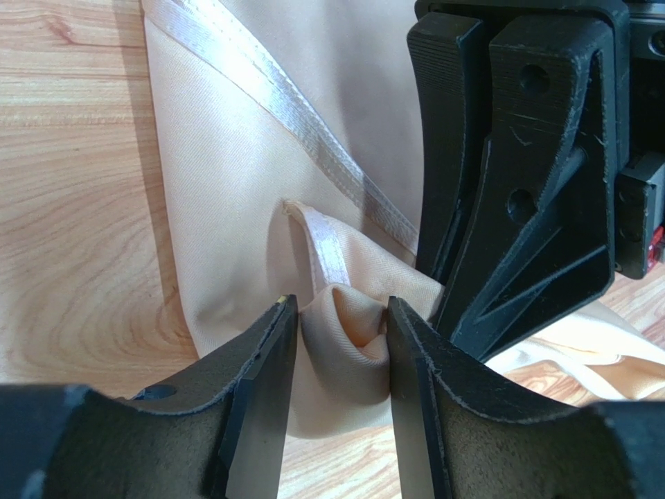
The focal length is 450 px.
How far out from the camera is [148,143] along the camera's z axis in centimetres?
15.0

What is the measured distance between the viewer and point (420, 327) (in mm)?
114

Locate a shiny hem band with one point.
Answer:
(309,125)

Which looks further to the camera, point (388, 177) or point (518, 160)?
point (388, 177)

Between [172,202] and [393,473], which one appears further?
[393,473]

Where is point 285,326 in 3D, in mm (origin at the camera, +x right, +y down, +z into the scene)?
(-13, 21, 120)

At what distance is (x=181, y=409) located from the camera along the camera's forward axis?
6.3 centimetres

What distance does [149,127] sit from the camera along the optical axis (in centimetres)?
15.0

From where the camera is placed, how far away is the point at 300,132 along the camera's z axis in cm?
17.7

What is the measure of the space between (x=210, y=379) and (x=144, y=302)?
0.075 meters

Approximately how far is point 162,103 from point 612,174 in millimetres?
137

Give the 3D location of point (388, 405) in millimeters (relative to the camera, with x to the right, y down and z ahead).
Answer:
(17, 47, 135)

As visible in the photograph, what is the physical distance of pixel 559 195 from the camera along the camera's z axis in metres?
0.133

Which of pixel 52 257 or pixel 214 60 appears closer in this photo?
pixel 52 257

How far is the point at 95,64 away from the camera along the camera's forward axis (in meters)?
0.143

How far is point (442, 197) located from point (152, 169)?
9.5cm

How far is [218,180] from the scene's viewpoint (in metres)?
0.156

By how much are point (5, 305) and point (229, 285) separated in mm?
64
